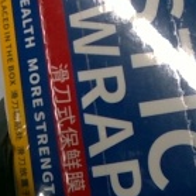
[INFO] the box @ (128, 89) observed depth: 2.8 in
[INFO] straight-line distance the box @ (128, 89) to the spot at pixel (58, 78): 0.6 in
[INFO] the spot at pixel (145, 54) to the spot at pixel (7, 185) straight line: 1.8 in
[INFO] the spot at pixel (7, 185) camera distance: 2.8 in
